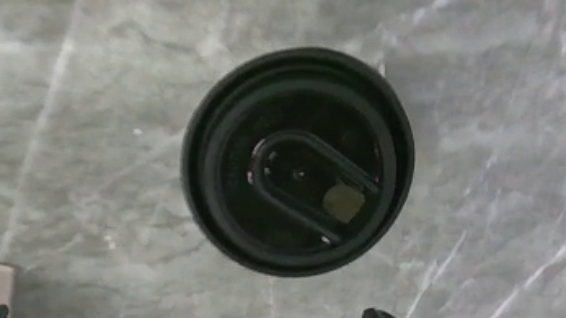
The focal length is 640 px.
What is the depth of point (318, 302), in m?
0.366
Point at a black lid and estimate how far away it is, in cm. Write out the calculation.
Position in the image: (299, 142)
Edge pixels: (183, 162), (413, 162)
Size in the image = 413 − 183 = 230 px
Real size ≈ 8.7 cm
Distance from the camera = focal length × real size ÷ size in the image = 640 × 8.7 ÷ 230 = 24.2 cm
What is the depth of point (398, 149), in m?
0.238
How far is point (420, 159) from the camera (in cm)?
33.9
